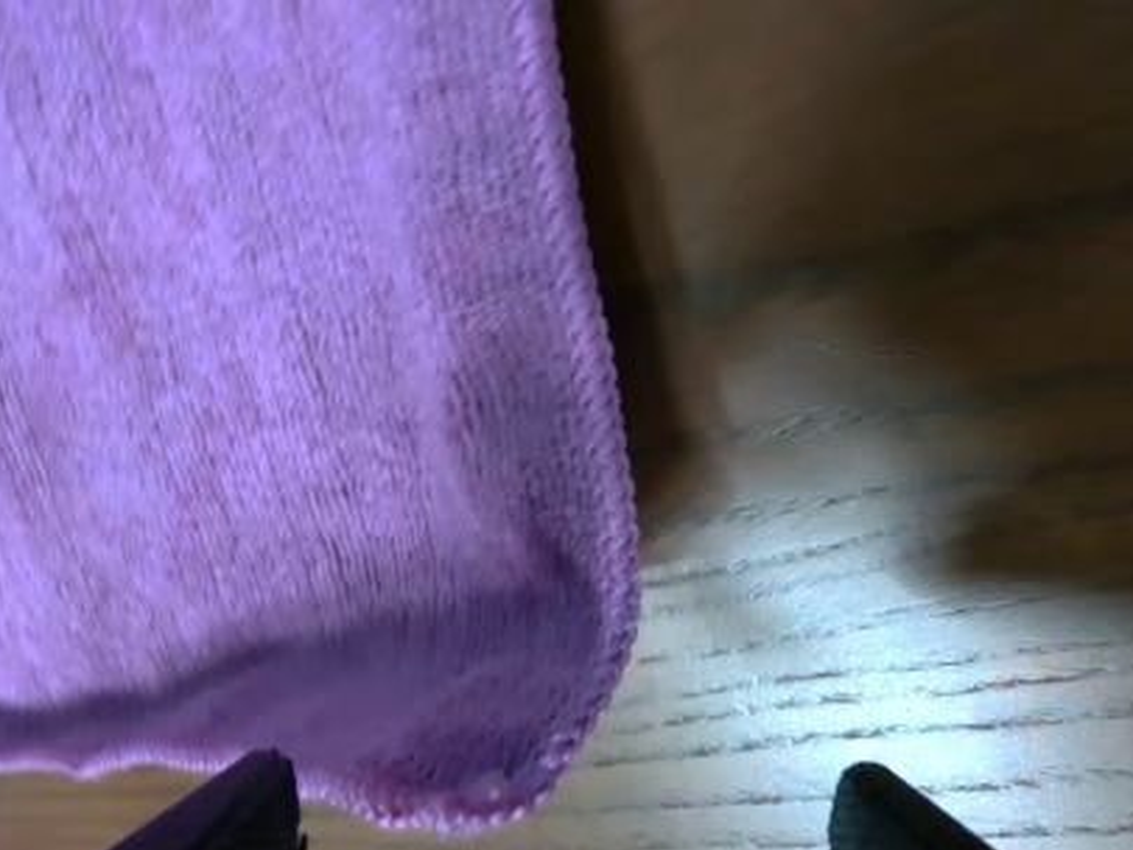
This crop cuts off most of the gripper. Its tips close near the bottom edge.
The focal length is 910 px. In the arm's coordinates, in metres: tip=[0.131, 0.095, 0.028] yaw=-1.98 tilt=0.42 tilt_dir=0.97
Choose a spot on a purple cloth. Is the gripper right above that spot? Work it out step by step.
Purple cloth: pixel (158, 490)
Spot straight below the gripper: (676, 656)
Offset right in the image ≈ -0.093 m
Offset up in the image ≈ 0.012 m
Image right, in the arm's axes = (cos(yaw), sin(yaw)) = (cos(-1.98), sin(-1.98)) = (-0.398, -0.917)
Image up, in the arm's axes = (-sin(yaw), cos(yaw)) = (0.917, -0.398)
Move = offset right × image right + offset up × image up = -0.093 × (-0.398, -0.917) + 0.012 × (0.917, -0.398) = (0.048, 0.081) m
Target = tip + move = (0.131, 0.095) + (0.048, 0.081) = (0.179, 0.176) m
Length of the move = √(0.048² + 0.081²) = 0.094 m
Lined up (within 0.02 m)? 0.094 ≥ 0.02, so no
